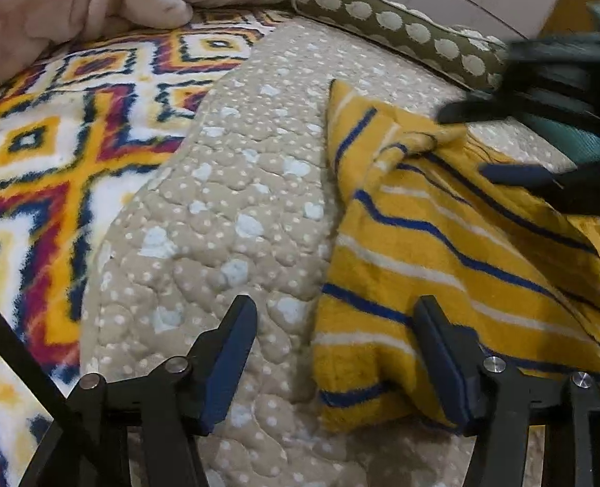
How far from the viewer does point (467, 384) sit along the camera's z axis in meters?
0.07

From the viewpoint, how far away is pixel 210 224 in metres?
0.15

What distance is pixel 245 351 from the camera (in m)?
0.10

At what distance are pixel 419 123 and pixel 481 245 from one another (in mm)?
153

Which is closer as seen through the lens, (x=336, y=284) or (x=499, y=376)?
(x=499, y=376)

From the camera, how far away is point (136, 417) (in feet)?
0.22

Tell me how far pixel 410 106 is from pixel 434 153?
0.582 ft

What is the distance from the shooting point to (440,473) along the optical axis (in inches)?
4.06

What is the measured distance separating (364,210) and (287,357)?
7.4cm

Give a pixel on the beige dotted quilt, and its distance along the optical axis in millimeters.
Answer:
(235,204), 166 millimeters

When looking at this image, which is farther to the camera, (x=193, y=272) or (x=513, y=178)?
(x=513, y=178)

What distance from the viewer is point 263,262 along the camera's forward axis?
15.0 cm

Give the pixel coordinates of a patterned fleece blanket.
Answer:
(19, 162)

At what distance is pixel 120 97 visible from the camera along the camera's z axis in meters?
0.18

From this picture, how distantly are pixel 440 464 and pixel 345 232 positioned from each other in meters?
0.12

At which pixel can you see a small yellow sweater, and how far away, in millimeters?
(447,255), 143 millimeters

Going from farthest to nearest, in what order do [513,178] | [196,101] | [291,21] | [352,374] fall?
[291,21]
[196,101]
[513,178]
[352,374]

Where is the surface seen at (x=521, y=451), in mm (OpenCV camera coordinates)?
(42, 44, 42)

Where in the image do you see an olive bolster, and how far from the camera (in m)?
[390,22], 0.415 m

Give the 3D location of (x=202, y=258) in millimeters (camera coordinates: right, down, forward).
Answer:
(-45, 7, 141)

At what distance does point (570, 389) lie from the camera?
0.172 ft
